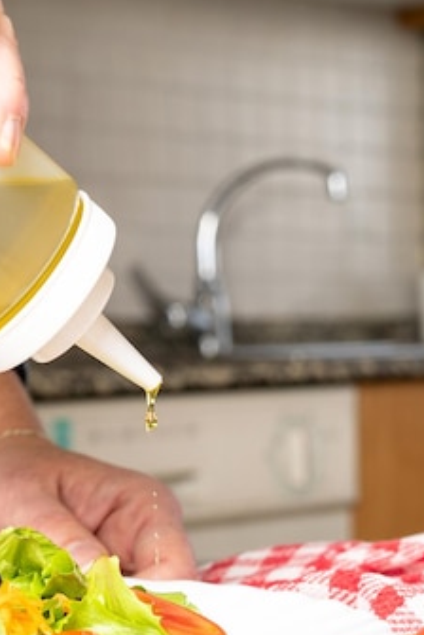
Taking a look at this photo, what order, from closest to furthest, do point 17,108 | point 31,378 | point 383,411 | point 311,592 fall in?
point 17,108 → point 311,592 → point 31,378 → point 383,411

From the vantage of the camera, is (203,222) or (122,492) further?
(203,222)

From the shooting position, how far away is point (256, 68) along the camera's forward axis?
11.0ft

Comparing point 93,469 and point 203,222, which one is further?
point 203,222

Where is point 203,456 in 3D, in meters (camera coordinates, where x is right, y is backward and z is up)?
(-0.01, -2.34, -0.20)

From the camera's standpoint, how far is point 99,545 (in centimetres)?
96

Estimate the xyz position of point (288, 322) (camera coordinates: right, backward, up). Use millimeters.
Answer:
(156, -3368, -10)

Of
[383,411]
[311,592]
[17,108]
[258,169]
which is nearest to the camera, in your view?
[17,108]

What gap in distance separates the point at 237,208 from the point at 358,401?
2.71 feet

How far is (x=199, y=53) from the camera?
3243mm

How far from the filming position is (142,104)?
313cm

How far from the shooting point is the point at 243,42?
333cm

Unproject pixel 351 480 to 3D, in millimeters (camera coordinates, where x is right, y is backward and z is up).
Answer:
(217, -2559, -255)

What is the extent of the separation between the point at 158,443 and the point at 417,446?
559 mm

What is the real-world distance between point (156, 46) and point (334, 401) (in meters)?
0.96

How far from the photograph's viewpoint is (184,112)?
3.22 meters

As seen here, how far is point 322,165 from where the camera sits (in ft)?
10.4

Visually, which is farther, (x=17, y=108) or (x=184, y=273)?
(x=184, y=273)

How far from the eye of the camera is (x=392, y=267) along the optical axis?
364cm

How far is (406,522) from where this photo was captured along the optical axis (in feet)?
8.76

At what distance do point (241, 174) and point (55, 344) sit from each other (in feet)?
8.12

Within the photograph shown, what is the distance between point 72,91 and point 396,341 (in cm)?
98

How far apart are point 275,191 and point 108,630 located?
270 cm
